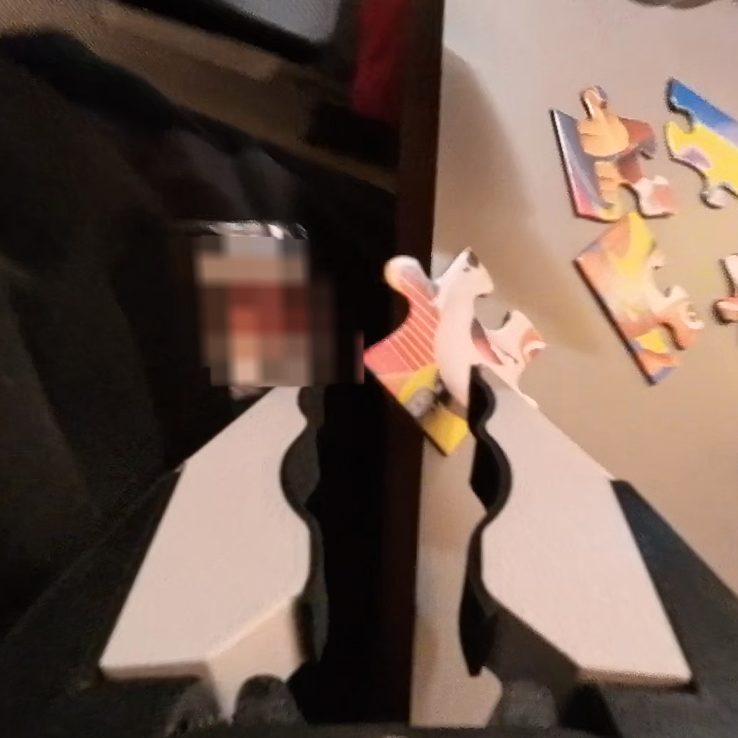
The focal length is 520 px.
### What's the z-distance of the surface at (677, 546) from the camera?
7.4 cm

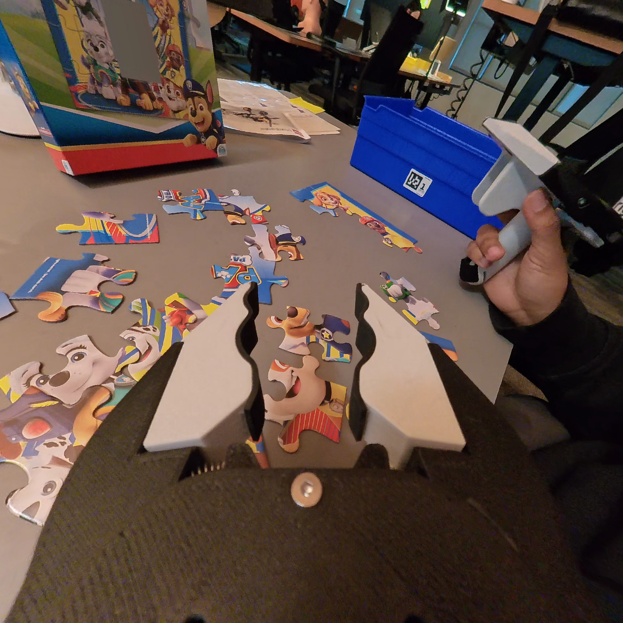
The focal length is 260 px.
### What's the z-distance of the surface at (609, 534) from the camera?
16.6 cm

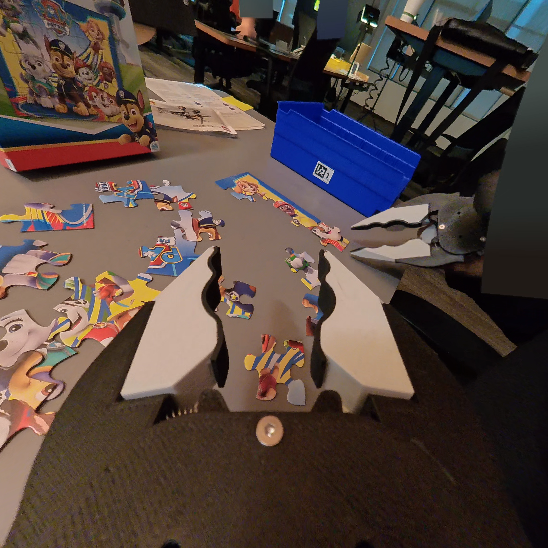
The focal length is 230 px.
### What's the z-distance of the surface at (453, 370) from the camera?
37.2 cm

